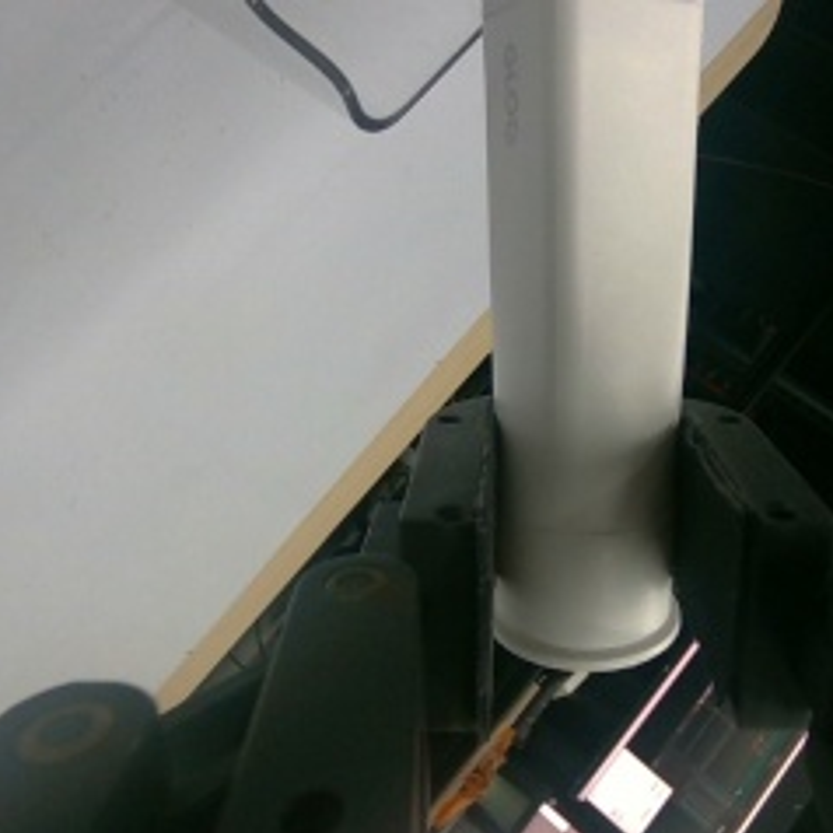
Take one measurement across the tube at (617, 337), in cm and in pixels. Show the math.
Real size: about 2.1 cm
Opposite edges: (495, 337), (684, 337)
Size in pixels = 684 - 495 = 189 px
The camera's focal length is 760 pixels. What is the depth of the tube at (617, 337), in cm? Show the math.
Depth = focal length * real size / size in pixels = 760 * 2.1 / 189 = 8.4 cm
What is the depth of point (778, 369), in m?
1.61
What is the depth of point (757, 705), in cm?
7.7
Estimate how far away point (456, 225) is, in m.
0.35
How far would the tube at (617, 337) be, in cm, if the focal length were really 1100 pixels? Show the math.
Depth = focal length * real size / size in pixels = 1100 * 2.1 / 189 = 12.2 cm
